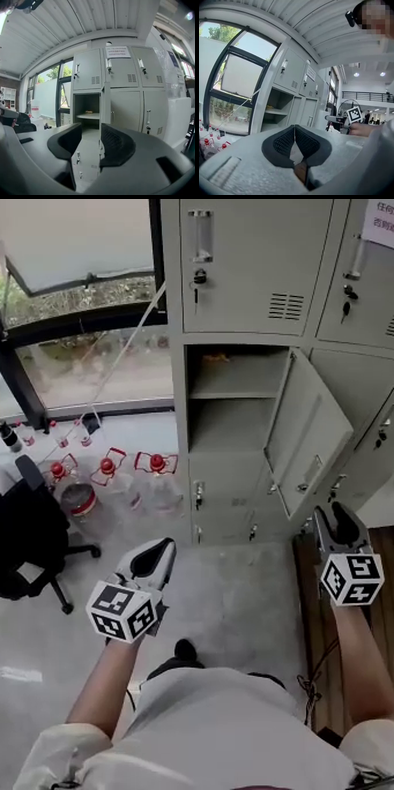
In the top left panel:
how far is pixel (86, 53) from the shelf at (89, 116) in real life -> roughly 626 mm
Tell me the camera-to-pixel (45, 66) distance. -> roughly 1484 mm
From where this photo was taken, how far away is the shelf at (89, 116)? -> roughly 504 mm
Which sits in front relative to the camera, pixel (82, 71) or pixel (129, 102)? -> pixel (129, 102)
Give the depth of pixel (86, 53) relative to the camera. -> roughly 496 mm
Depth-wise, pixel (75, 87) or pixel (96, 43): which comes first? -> pixel (75, 87)
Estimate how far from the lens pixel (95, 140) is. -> roughly 463 mm
